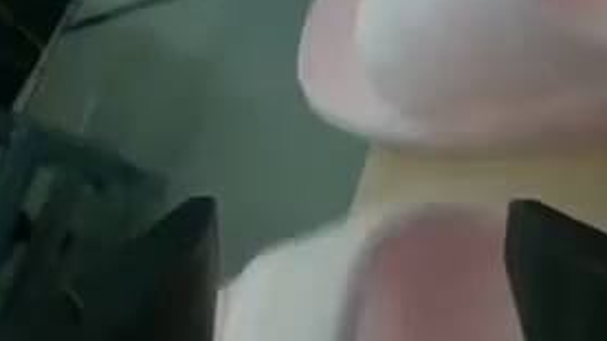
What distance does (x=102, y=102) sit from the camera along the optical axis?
3330 mm

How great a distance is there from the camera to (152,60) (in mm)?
3069

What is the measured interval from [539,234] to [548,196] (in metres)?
0.091

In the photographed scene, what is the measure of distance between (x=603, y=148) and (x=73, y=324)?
0.142m

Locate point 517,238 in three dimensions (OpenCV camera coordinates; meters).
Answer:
(0.031, 0.010, 0.104)

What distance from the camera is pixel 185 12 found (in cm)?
299.6

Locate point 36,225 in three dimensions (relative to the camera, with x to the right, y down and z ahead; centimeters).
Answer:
(-100.6, 20.3, 269.4)

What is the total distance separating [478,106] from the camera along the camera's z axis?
0.175 meters

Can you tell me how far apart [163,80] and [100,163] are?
1.763 feet

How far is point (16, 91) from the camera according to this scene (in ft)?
13.154

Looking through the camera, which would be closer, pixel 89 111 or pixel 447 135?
pixel 447 135

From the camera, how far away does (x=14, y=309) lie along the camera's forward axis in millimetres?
2631

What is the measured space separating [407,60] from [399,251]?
2.15 inches

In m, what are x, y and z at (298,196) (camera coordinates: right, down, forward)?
(-0.015, 0.068, 1.936)

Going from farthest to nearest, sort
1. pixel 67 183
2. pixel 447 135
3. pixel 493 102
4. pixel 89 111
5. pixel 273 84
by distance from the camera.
pixel 89 111, pixel 67 183, pixel 273 84, pixel 447 135, pixel 493 102

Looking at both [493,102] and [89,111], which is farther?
[89,111]

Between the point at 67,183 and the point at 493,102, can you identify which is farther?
the point at 67,183

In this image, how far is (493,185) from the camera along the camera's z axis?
0.194 m

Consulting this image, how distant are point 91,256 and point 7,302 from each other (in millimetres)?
332

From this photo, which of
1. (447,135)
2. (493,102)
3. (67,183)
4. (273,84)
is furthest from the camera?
(67,183)

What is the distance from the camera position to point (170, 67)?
9.504 feet

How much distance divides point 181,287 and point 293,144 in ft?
6.448

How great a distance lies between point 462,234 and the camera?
0.487 ft
